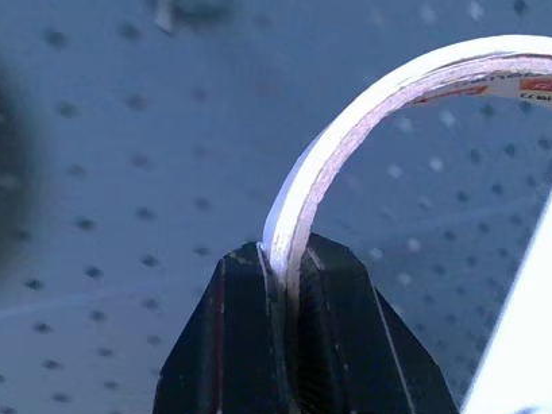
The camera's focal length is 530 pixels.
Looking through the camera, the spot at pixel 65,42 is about 186 millimetres away.
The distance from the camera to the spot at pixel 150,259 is 251 millimetres.
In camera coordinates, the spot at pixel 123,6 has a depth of 191 millimetres.
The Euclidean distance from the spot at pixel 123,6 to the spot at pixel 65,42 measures 25 millimetres.
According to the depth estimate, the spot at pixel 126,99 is 207 millimetres from the camera.
